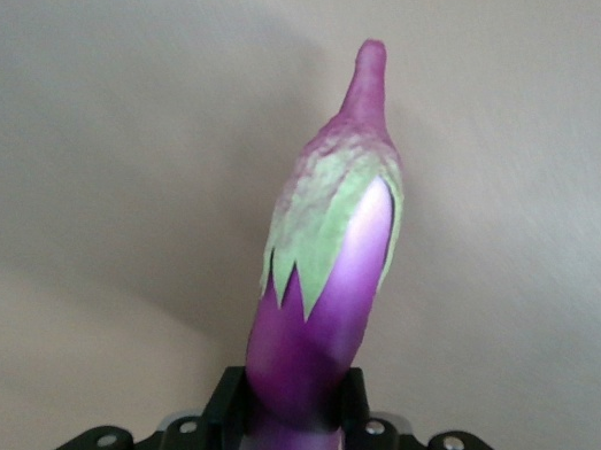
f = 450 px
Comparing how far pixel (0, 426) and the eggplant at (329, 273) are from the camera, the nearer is the eggplant at (329, 273).
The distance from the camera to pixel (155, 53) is 18.1 cm.
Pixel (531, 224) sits 18.3 cm from the camera.
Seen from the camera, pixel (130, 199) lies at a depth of 19.6 cm.
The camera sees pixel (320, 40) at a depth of 17.5 cm.
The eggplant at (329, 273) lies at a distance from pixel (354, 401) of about 4.6 cm.
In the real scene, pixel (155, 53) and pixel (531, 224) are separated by 16.9 cm, point to point.
